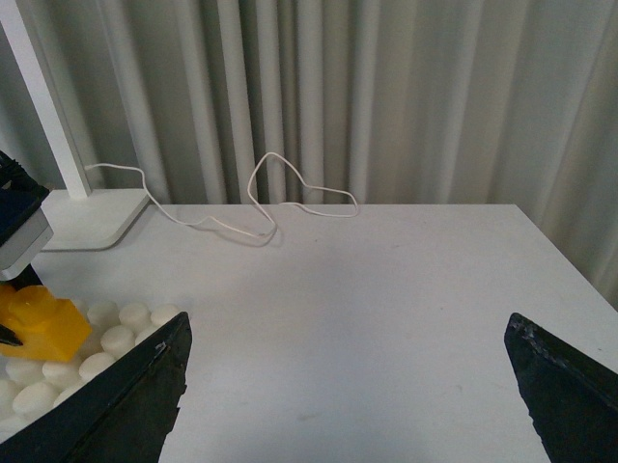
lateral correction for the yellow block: 190 millimeters left
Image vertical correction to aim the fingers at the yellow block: down
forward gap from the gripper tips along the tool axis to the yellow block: 123 millimeters
